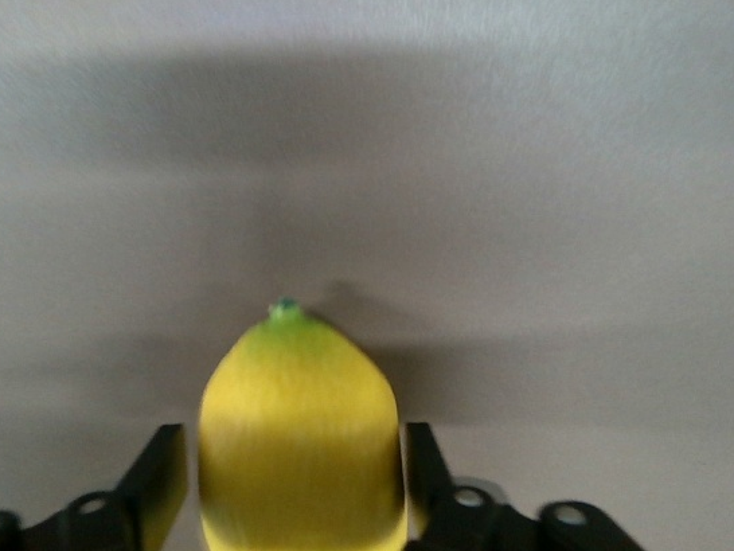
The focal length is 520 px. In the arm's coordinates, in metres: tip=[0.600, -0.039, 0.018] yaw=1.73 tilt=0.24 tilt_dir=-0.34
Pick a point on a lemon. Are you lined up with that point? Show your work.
Lemon: pixel (301, 488)
Where the gripper would land: (295, 441)
Offset right in the image ≈ 0.009 m
Offset up in the image ≈ 0.018 m, ignoring height (the point only appears below the landing spot because of the viewpoint)
Image right, in the arm's axes = (cos(yaw), sin(yaw)) = (cos(1.73), sin(1.73)) = (-0.159, 0.987)
Image up, in the arm's axes = (-sin(yaw), cos(yaw)) = (-0.987, -0.159)
Move = offset right × image right + offset up × image up = 0.009 × (-0.159, 0.987) + 0.018 × (-0.987, -0.159) = (-0.019, 0.006) m
Target = tip + move = (0.600, -0.039) + (-0.019, 0.006) = (0.581, -0.033) m
Distance to move = √((-0.019)² + 0.006²) = 0.01992 m
Lined up (within 0.02 m)? 0.01992 < 0.02, so yes
